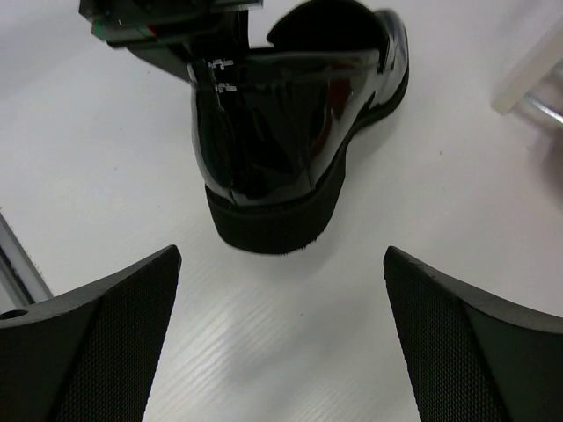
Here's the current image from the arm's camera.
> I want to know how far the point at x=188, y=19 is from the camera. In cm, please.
It's 13.3 centimeters away.
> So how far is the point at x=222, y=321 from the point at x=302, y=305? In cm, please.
I'd say 6.7 centimeters.
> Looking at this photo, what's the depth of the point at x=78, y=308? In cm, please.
Estimated at 8.0 centimeters.
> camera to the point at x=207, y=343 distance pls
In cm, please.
Roughly 27.2 centimeters.
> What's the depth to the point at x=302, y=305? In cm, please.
28.3 centimeters, roughly.
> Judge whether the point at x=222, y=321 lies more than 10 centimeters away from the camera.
Yes
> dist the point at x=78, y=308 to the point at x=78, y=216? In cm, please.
Around 26.5 centimeters, point to point.
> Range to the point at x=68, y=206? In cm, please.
Estimated at 31.0 centimeters.
